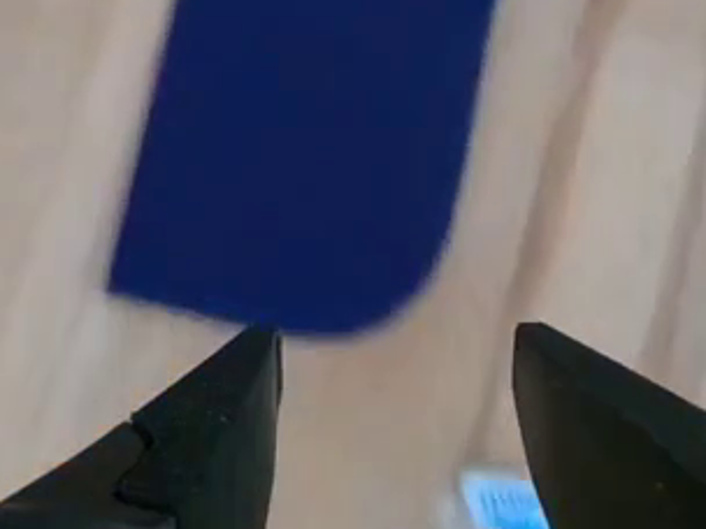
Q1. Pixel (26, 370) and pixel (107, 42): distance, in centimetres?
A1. ~9.6 cm.

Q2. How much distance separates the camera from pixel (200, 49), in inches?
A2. ~8.6 in.

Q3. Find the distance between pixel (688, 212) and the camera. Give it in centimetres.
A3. ~24.2 cm.

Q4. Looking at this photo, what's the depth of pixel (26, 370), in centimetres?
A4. ~20.7 cm.

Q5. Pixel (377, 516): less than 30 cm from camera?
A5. Yes.

